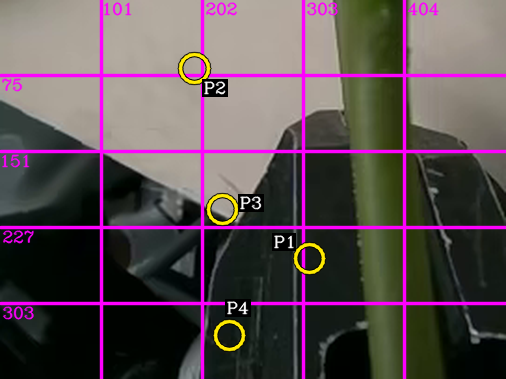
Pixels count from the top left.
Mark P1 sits 0.065 meters from the camera.
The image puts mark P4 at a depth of 0.062 meters.
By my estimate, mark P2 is 0.155 meters from the camera.
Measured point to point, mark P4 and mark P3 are 0.098 meters apart.
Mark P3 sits 0.160 meters from the camera.
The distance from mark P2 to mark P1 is 0.096 meters.
